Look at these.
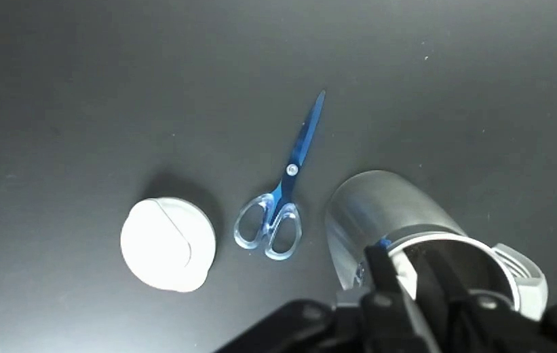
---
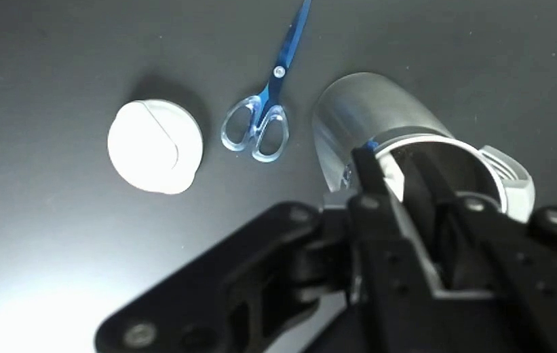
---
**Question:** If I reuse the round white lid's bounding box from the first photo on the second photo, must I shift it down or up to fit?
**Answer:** Up

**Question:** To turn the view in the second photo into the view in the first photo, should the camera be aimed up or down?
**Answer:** Up

